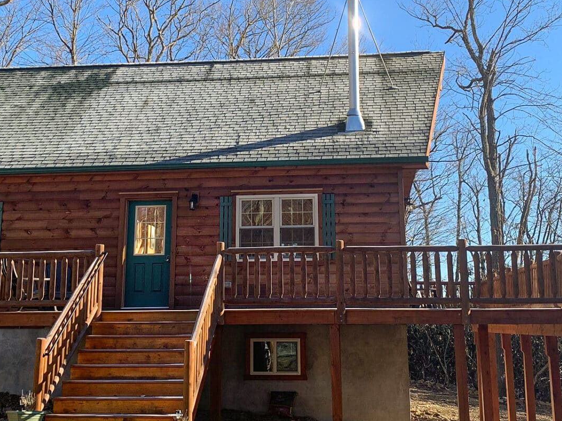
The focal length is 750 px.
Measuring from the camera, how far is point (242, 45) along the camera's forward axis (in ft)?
105

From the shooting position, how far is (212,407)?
11.8 m

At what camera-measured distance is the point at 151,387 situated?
10635mm

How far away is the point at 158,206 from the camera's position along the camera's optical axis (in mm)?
13938

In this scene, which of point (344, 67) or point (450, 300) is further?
point (344, 67)

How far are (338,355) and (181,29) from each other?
23859 millimetres

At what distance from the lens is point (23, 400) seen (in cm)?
992

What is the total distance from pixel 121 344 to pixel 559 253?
673 centimetres

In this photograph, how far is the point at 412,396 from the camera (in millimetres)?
19994

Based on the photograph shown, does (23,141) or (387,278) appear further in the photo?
(23,141)

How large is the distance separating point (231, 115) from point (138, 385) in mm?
6366

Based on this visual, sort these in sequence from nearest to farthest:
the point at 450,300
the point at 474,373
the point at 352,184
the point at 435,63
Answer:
the point at 450,300 → the point at 352,184 → the point at 435,63 → the point at 474,373

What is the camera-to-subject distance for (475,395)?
2092cm

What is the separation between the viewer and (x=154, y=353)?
1128 cm

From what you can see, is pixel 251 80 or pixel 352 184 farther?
pixel 251 80

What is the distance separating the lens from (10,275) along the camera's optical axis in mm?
12212

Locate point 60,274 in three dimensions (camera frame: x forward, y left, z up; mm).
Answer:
(13402, 3915, -1120)

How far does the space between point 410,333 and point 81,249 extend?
11.9m

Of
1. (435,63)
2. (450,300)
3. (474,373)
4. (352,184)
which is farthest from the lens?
(474,373)

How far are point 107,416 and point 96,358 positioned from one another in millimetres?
1429

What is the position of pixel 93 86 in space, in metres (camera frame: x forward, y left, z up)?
(16.99, 4.30, 2.86)

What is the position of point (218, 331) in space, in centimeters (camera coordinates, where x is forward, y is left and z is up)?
(1211, 99, -193)

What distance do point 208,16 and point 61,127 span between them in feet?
62.1
